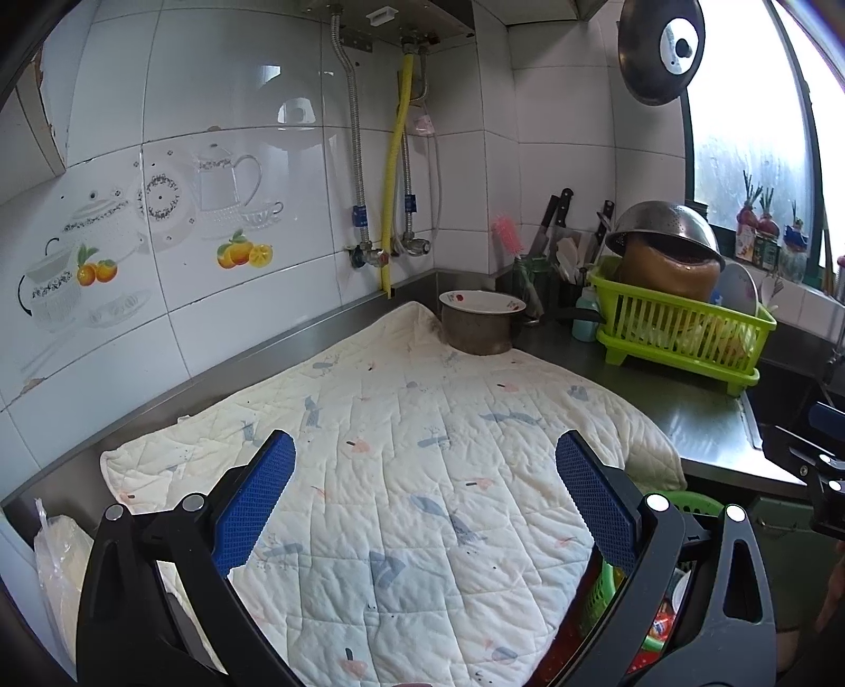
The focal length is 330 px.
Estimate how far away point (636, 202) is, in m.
0.67
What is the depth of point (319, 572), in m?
0.26
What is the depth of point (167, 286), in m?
0.35
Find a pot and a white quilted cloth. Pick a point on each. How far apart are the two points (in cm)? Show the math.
Pot: pixel (476, 321), depth: about 62.4 cm
White quilted cloth: pixel (423, 545), depth: about 29.8 cm
Gap in the image plane: about 27.4 cm
Depth gap = 62.4 - 29.8 = 32.6 cm
Straight-line distance = sqrt(gap in the image plane^2 + depth gap^2) = sqrt(27.4^2 + 32.6^2) = 42.6 cm
